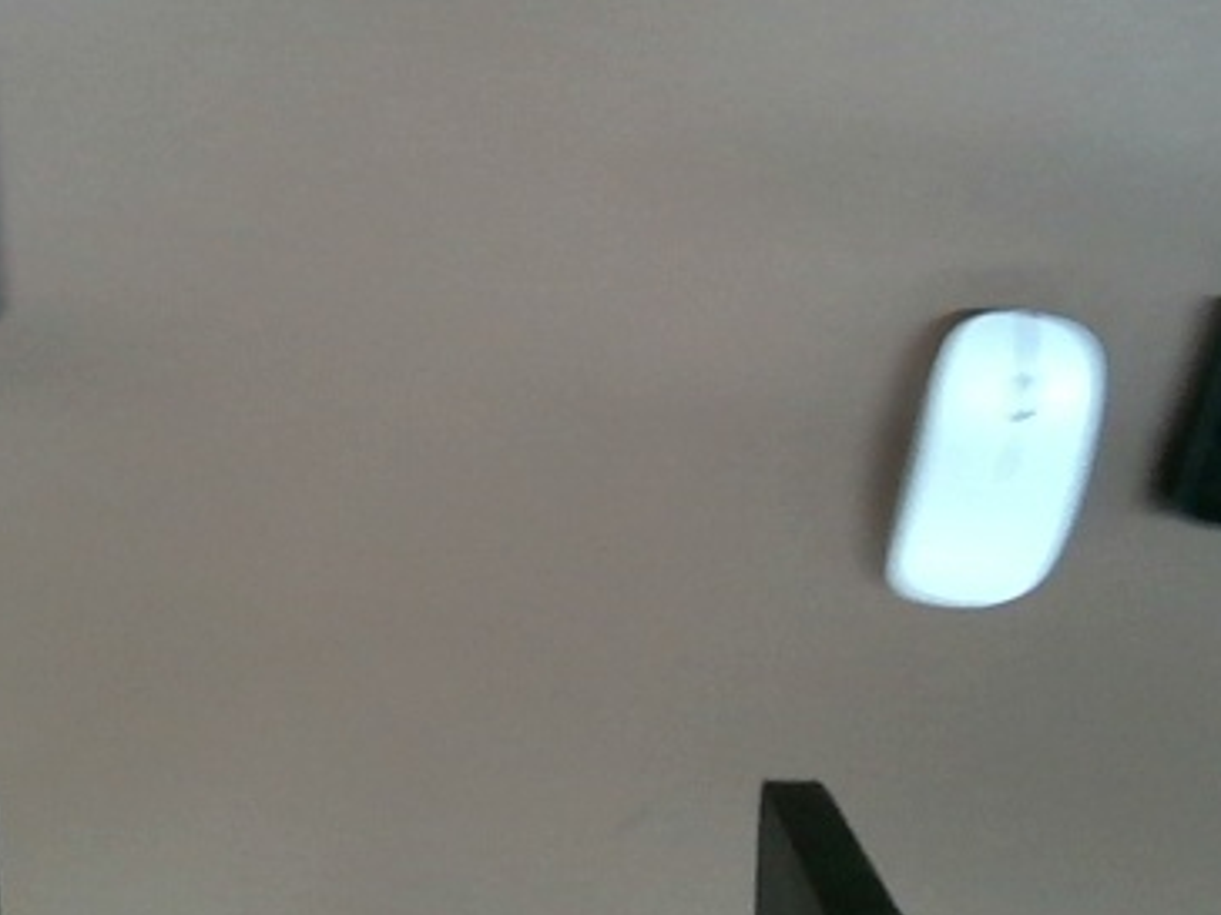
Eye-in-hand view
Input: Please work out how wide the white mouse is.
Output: 6.0 cm
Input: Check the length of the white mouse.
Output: 11.1 cm
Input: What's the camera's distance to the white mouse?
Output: 44.6 cm
